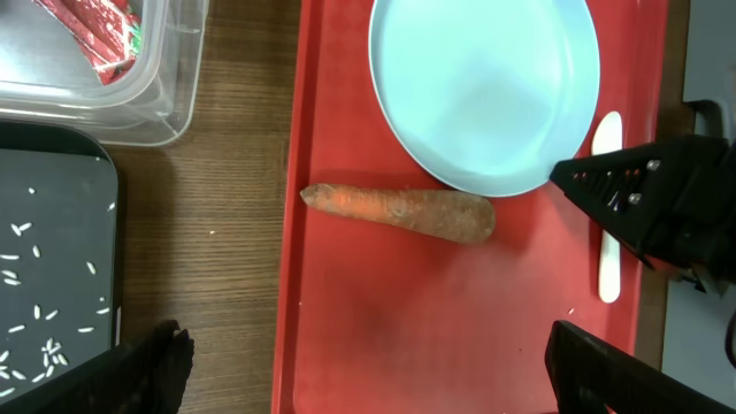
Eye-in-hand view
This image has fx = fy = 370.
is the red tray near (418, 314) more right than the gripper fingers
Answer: yes
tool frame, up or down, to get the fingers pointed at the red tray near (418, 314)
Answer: down
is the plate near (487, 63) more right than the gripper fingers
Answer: yes
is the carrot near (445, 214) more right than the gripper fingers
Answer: yes
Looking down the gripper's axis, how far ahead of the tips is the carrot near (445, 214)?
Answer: approx. 14.3 cm
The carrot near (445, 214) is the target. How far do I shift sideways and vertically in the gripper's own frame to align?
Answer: right: 5.0 cm / down: 3.7 cm
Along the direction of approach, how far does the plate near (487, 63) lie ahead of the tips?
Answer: approx. 22.0 cm
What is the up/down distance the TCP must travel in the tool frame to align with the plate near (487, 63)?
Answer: up: 4.8 cm
